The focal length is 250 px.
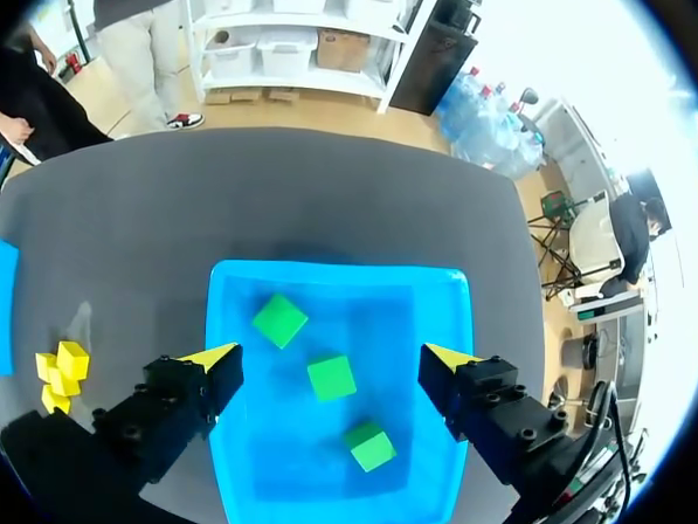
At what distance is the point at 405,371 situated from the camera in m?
0.201

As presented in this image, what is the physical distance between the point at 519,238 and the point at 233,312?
353 millimetres

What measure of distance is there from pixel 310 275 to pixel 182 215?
0.161 meters

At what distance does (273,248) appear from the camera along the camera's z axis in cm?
21.0

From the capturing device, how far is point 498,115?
3.182ft

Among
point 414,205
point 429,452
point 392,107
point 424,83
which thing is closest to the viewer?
point 429,452

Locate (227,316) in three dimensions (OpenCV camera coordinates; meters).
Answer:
(-0.075, 0.034, 0.137)

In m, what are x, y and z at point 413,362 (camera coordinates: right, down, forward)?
(0.058, 0.089, 0.204)

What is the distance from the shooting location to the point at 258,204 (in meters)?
0.219

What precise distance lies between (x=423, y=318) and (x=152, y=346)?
0.245m

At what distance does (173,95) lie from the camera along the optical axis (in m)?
1.021

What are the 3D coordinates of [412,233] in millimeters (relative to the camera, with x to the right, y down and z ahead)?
(64, -29, 245)

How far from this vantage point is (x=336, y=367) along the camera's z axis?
15.8cm

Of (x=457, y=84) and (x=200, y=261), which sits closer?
(x=200, y=261)

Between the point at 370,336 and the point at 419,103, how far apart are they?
1531 millimetres

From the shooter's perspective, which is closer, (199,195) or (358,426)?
(358,426)

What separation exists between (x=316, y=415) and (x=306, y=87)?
1.389 metres

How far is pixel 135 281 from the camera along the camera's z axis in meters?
0.171

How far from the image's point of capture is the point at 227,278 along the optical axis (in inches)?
5.08

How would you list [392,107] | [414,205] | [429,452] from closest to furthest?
[429,452] → [414,205] → [392,107]

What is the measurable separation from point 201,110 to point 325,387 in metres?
1.535

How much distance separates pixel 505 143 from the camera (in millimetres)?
977
